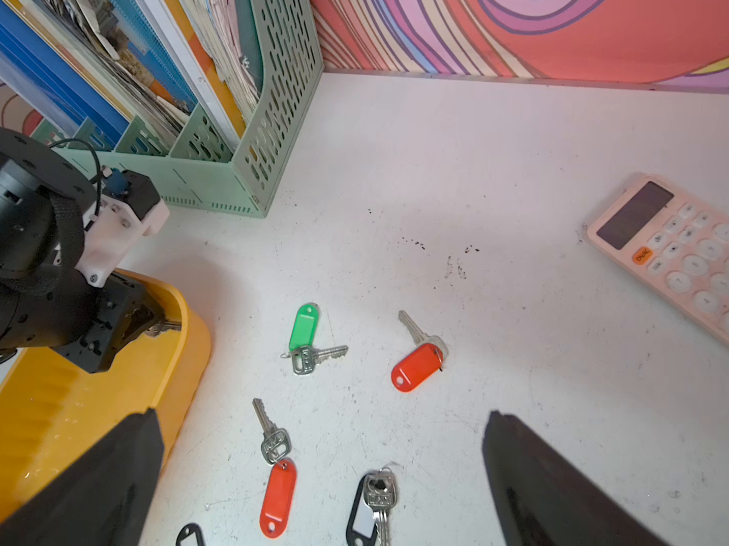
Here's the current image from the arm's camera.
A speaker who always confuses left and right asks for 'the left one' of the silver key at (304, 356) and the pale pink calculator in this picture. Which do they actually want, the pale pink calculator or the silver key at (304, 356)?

the pale pink calculator

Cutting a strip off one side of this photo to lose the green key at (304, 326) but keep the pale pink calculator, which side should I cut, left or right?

left

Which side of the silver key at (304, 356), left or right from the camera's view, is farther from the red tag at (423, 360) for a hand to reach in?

left

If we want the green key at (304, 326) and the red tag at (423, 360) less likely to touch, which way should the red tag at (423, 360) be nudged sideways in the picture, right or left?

right

